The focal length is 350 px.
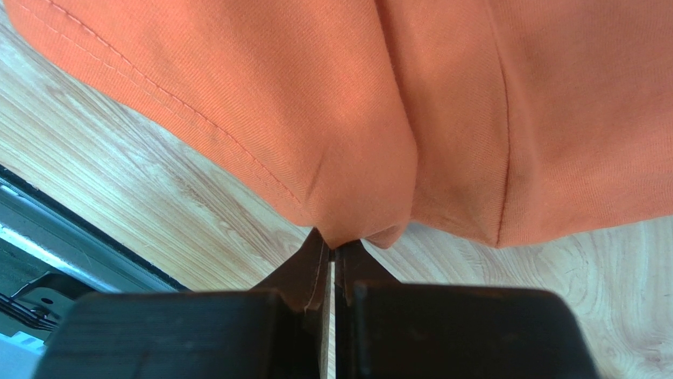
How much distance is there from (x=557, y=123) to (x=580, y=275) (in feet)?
0.298

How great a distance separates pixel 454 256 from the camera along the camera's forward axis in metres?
0.159

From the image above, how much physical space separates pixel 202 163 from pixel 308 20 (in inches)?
2.74

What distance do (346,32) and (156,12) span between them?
0.052 m

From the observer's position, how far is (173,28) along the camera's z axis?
9.4 cm

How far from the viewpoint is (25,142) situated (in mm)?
132

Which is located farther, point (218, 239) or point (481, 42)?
point (218, 239)

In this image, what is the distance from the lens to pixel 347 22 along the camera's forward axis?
0.305ft

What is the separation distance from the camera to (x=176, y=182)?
141mm

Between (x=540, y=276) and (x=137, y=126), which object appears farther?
(x=540, y=276)

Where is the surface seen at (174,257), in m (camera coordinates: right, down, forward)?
(-0.083, 0.035, 0.174)

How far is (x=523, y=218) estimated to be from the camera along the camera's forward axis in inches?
5.09

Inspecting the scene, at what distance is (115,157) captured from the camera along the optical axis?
0.439ft

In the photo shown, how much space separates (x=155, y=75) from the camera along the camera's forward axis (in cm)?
10.4

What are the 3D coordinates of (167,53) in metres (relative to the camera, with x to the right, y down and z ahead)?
(-0.049, -0.039, 0.099)

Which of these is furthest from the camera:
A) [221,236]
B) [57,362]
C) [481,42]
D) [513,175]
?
[221,236]

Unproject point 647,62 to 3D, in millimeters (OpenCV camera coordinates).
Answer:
(87, -36, 97)

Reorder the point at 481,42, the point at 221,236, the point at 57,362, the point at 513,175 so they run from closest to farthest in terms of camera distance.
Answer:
1. the point at 57,362
2. the point at 481,42
3. the point at 513,175
4. the point at 221,236

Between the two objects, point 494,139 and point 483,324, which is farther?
point 494,139

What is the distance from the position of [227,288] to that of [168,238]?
45 mm

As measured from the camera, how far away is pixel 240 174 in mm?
127

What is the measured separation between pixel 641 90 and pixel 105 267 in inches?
10.04

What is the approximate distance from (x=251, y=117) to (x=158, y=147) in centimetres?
4.8
